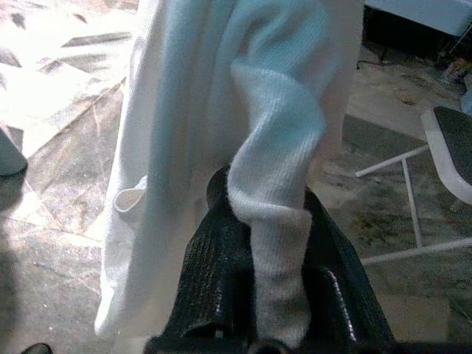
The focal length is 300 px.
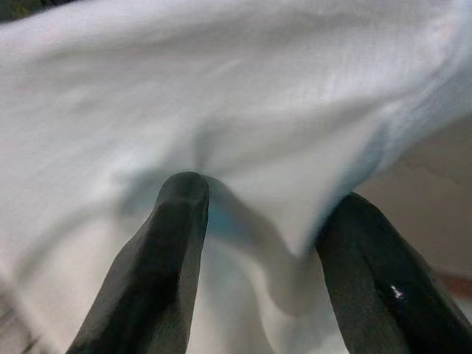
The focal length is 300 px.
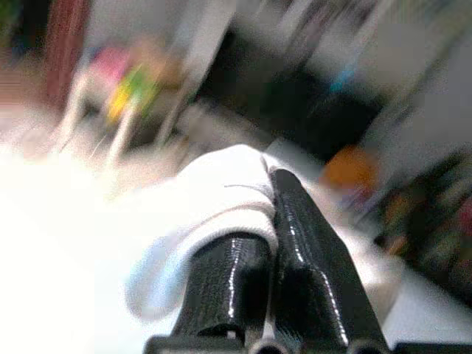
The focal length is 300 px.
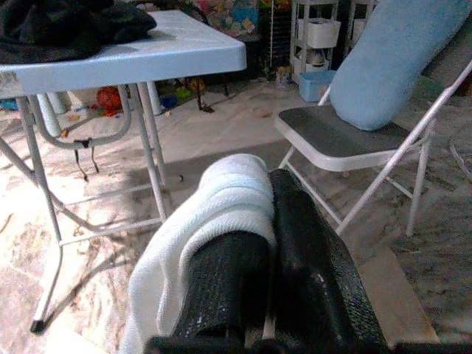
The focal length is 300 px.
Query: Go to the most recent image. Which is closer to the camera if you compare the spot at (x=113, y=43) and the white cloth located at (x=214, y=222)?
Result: the white cloth located at (x=214, y=222)
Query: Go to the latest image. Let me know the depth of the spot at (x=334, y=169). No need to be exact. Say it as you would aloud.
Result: seventy-eight centimetres
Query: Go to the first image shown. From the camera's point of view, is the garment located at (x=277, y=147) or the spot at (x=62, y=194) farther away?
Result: the spot at (x=62, y=194)
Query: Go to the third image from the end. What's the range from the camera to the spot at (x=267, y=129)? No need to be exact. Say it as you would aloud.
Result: eight centimetres
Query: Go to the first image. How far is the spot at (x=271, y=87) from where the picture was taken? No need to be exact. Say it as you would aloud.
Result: six centimetres
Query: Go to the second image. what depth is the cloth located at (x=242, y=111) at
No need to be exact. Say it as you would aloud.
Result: eight centimetres
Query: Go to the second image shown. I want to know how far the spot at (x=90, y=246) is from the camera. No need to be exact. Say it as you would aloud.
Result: ten centimetres
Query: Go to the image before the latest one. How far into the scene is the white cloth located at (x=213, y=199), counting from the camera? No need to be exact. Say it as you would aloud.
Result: seven centimetres
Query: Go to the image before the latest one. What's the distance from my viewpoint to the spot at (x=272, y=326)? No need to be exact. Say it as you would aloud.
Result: six centimetres
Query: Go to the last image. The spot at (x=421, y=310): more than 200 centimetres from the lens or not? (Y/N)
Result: N
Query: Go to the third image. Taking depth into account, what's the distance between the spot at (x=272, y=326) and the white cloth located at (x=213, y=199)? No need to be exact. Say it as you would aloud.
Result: three centimetres
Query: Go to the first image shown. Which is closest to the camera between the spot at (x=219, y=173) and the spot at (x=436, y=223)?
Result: the spot at (x=219, y=173)
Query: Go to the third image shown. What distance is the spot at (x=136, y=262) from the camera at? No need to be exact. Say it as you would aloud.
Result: seven centimetres
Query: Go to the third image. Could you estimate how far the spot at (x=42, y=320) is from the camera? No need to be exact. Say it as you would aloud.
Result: eighty-eight centimetres
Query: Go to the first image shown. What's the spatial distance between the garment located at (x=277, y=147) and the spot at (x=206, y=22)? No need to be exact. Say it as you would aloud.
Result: four centimetres
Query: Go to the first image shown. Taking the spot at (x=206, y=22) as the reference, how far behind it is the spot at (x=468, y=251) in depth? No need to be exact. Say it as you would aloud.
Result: ninety-five centimetres
